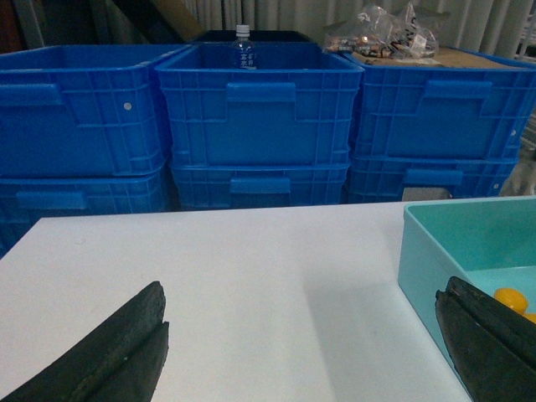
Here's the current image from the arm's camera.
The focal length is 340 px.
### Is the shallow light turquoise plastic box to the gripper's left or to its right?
That's right.

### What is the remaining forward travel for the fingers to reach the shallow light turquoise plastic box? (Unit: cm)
25 cm.

